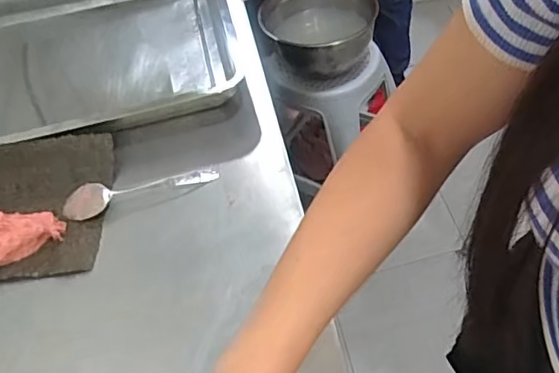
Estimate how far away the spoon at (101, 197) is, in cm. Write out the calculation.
Opposite edges: (61, 214), (212, 168)
Actual span parallel to the image plane ≈ 18.2 cm
Span in the image = √((212 - 61)² + (214 - 168)²) = 158 px
Focal length ≈ 550 px
Depth = focal length × actual span / span in the image = 550 × 18.2 / 158 = 63.4 cm
